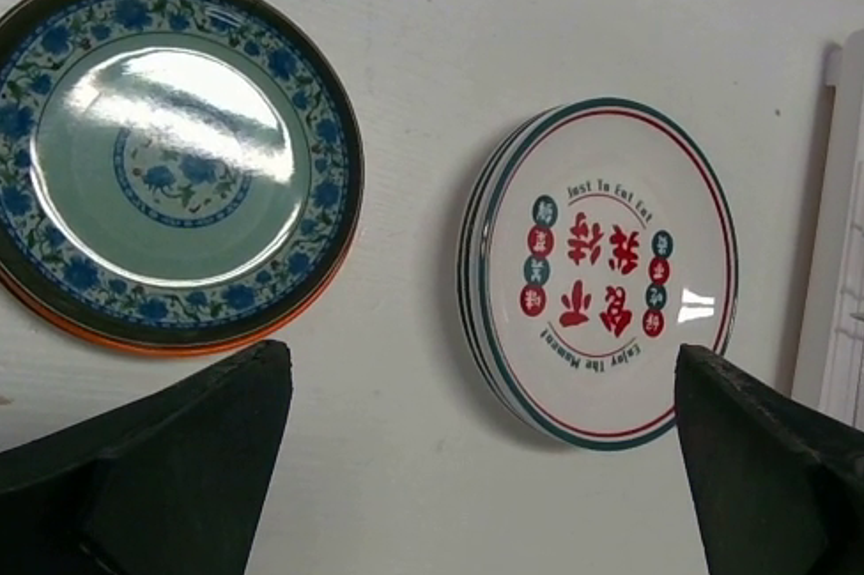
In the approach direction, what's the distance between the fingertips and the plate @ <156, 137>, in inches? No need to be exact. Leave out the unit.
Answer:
6
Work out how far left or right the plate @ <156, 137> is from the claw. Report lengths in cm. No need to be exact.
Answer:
14 left
